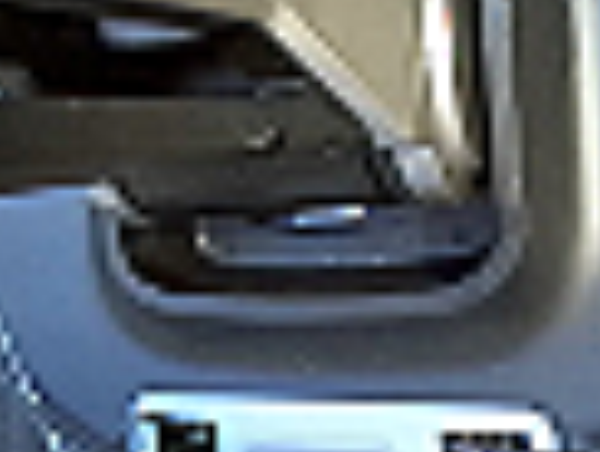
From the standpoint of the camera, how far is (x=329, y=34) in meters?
0.283

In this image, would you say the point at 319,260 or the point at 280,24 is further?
the point at 319,260

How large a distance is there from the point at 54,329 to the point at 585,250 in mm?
296

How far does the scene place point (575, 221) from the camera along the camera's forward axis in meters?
0.385

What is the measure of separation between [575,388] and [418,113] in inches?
5.96

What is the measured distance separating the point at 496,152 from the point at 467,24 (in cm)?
5.9

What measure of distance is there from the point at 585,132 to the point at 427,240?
3.95 inches

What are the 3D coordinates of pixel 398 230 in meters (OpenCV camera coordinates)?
(0.051, 0.002, 0.458)

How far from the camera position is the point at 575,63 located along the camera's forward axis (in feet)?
1.263

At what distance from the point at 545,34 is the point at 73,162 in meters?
0.267

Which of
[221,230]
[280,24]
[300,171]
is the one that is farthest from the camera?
[221,230]

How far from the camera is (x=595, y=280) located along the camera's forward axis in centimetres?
38.5

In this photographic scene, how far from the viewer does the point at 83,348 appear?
1.607 ft

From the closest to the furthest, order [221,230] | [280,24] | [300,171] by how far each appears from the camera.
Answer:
[280,24] < [300,171] < [221,230]

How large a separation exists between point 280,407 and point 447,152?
16.7cm

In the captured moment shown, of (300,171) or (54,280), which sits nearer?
(300,171)

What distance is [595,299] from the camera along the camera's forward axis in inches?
15.16

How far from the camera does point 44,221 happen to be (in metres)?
0.499

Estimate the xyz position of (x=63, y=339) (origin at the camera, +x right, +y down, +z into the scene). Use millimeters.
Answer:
(-138, 66, 496)

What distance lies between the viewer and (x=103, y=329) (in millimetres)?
484

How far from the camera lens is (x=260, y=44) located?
0.908ft

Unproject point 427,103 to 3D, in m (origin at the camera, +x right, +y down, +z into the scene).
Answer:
(0.049, -0.047, 0.334)
